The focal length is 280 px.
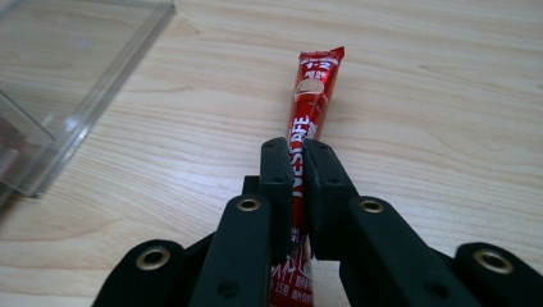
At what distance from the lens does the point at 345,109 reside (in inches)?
7.10

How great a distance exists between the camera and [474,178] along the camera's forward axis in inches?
5.99

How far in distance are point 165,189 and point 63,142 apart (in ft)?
0.233

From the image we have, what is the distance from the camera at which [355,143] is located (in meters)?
0.165

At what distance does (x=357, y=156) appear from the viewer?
6.32 inches

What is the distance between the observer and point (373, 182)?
15.2 cm

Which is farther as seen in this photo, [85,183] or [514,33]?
[514,33]

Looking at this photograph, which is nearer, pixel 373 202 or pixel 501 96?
pixel 373 202

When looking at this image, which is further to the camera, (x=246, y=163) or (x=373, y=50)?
(x=373, y=50)

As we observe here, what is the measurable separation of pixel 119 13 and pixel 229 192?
20.5cm

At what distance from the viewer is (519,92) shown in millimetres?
187

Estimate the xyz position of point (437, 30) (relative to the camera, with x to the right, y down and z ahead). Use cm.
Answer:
(13.6, -10.1, 22.6)

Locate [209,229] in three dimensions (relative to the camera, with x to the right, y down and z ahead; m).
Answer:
(-0.031, 0.038, 0.138)

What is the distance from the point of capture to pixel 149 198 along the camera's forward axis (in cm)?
14.7

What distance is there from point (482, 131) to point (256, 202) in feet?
0.548

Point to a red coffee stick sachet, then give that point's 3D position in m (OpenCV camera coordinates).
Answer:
[310, 105], at (0.018, -0.021, 0.125)

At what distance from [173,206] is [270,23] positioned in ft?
0.557

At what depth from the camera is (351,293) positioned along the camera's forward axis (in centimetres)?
7.2
